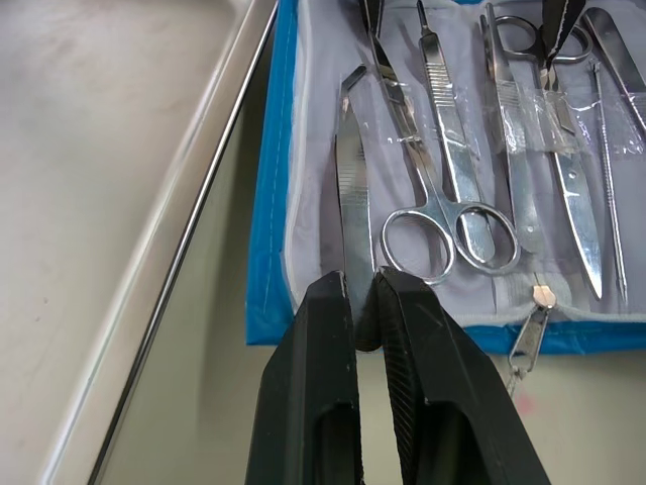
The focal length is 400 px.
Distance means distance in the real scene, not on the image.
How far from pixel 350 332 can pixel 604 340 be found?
0.286 ft

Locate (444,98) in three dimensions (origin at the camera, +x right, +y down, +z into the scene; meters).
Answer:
(0.046, -0.055, 0.151)

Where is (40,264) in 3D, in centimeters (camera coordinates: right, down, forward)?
(-11.1, 0.9, 15.3)

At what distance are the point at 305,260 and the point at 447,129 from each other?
0.08 metres

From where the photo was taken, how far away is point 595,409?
0.12 meters

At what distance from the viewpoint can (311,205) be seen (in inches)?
4.71

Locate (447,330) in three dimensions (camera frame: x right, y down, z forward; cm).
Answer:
(2.2, 1.6, 7.1)

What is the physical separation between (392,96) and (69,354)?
0.498 feet

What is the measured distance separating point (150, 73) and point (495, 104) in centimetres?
16.3

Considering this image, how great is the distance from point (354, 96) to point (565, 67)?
0.09 metres

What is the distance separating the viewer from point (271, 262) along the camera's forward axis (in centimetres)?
11.0

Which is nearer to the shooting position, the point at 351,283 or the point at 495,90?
the point at 351,283

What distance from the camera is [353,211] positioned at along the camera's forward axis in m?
0.11

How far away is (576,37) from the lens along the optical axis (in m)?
0.17

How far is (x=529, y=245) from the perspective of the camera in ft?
0.41

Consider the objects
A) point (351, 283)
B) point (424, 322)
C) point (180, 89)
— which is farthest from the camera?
point (180, 89)

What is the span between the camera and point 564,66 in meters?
0.16

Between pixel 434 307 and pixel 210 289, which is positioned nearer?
pixel 434 307

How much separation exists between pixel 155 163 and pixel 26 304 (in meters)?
0.07

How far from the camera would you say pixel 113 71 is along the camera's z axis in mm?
200

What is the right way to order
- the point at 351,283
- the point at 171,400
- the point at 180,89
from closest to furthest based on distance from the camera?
1. the point at 351,283
2. the point at 171,400
3. the point at 180,89

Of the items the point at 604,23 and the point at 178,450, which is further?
the point at 604,23

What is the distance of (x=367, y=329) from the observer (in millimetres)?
94
